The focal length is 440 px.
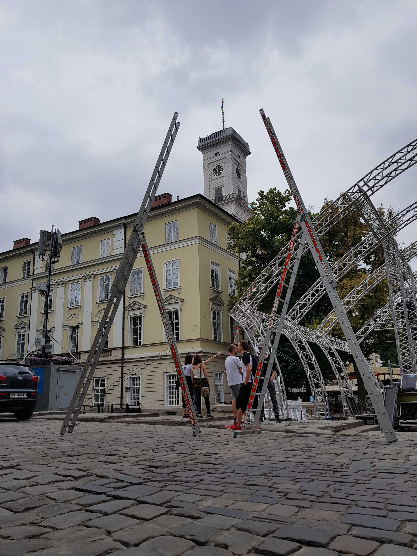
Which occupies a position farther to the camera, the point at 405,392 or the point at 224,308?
the point at 224,308

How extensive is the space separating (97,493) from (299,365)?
2648 cm

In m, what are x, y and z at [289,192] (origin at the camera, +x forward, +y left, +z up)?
(31.47, -5.74, 6.07)

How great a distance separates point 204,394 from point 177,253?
72.5ft

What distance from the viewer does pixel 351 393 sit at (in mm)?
18469

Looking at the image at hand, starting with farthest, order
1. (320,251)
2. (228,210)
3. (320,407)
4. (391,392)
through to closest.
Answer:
1. (228,210)
2. (320,407)
3. (391,392)
4. (320,251)

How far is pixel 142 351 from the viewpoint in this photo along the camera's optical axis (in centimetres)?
3288

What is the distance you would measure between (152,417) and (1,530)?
10.2 meters

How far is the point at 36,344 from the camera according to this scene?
2825 centimetres

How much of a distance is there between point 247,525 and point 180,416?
37.4 ft

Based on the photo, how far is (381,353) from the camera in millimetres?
37438

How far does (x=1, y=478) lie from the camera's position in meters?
4.33

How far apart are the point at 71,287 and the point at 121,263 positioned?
31.9 m

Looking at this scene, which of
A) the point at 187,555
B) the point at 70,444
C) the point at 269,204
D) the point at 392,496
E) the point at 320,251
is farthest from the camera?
the point at 269,204

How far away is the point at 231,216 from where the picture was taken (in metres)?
37.0

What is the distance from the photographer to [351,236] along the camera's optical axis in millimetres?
27203

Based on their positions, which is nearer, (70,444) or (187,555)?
(187,555)

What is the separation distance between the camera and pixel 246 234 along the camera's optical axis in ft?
103

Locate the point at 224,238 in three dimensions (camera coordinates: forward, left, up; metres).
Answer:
(36.50, -1.33, 3.23)

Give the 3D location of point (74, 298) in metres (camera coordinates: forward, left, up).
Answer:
(38.22, 11.55, -1.78)

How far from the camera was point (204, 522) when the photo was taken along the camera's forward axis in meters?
2.96

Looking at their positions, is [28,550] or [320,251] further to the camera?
[320,251]

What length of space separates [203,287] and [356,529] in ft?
96.2
